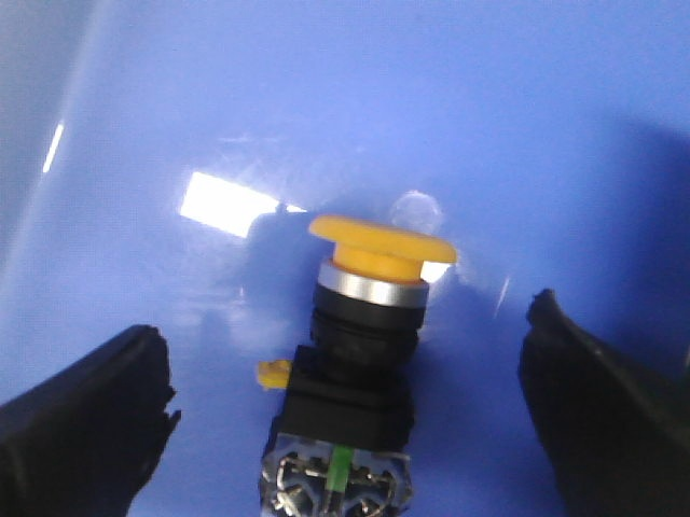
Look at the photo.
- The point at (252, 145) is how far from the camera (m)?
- 0.161 m.
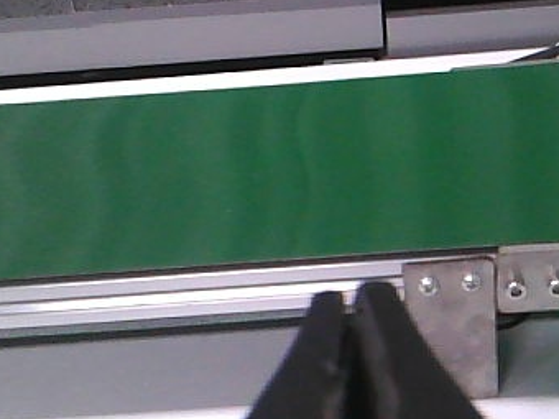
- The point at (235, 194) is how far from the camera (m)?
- 0.341 m.
